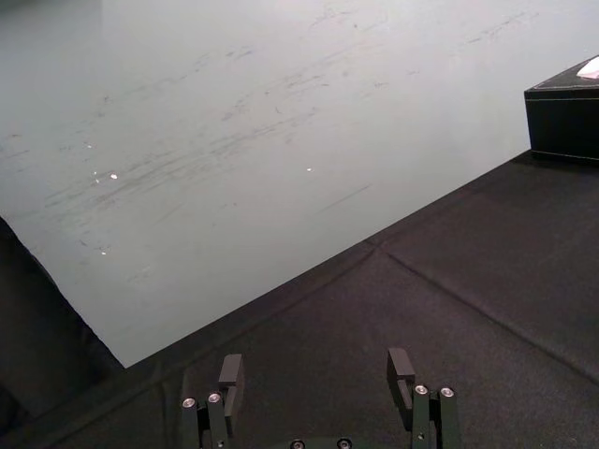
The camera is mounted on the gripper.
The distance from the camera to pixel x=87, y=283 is six hundred eighty millimetres.
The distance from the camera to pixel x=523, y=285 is three hundred forty-eight millimetres.
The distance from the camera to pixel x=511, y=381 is two hundred seventy millimetres.
